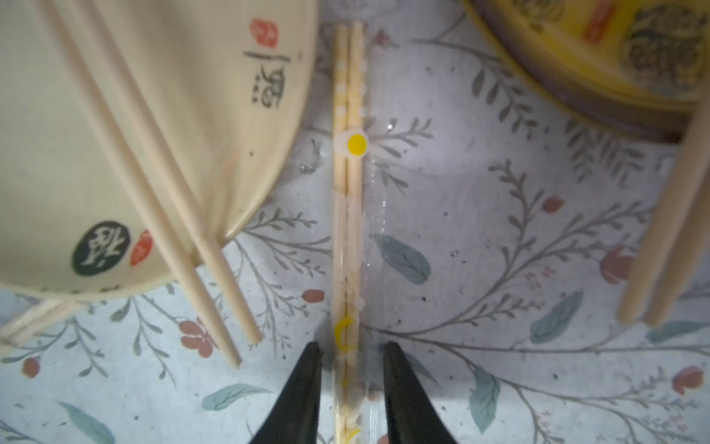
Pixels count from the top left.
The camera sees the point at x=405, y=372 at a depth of 78 mm.
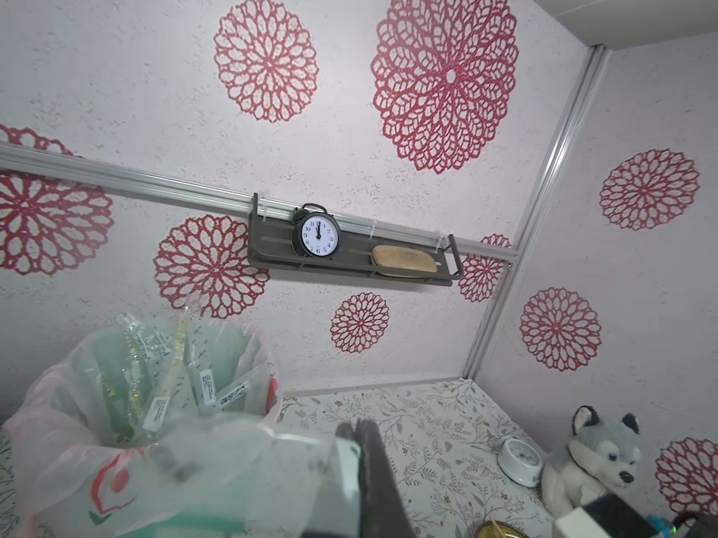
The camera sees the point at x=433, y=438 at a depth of 713 mm.
